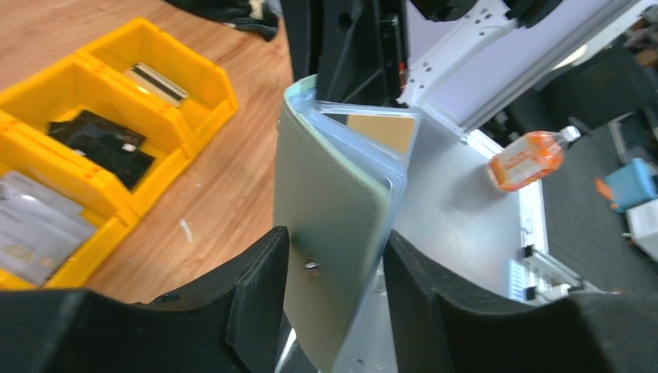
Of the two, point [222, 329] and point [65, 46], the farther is point [65, 46].
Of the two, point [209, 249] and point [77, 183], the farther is point [209, 249].
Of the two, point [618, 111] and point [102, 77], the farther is point [618, 111].
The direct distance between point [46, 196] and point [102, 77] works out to 15.4 cm.
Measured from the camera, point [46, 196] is 37.6 cm away.
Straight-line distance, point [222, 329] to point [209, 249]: 40.9 cm.
